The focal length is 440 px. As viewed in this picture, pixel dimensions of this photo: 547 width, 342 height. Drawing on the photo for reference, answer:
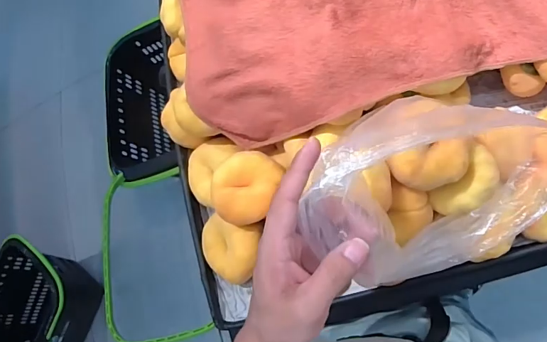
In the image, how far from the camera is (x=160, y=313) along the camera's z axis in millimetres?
1637

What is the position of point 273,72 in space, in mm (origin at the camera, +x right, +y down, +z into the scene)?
(-3, -96, 417)

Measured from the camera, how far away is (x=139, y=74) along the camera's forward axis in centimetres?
142.6

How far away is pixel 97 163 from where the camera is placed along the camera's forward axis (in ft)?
6.172

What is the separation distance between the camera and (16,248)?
4.517 feet

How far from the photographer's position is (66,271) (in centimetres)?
154.4

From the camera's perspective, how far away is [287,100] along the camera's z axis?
40.7cm

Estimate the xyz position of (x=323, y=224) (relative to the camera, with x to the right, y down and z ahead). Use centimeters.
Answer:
(3.4, 3.6, 29.6)

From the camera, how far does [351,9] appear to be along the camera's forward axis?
400mm

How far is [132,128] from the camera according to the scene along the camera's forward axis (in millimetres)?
1352

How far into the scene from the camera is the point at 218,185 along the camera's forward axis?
18.97 inches
